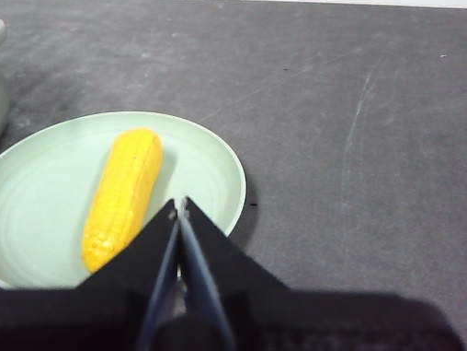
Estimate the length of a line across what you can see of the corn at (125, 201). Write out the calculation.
True size ~ 3.6 cm
Endpoints: (95, 192), (145, 208)
Size in pixels = sqrt((145 - 95)**2 + (208 - 192)**2) = 52 px
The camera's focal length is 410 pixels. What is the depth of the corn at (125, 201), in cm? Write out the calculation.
Depth = focal length * true size / size in pixels = 410 * 3.6 / 52 = 28.4 cm
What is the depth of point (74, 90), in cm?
48.9
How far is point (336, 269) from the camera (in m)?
0.265
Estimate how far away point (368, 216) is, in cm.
30.2
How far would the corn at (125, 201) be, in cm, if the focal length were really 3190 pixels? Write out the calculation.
Depth = focal length * true size / size in pixels = 3190 * 3.6 / 52 = 220.8 cm
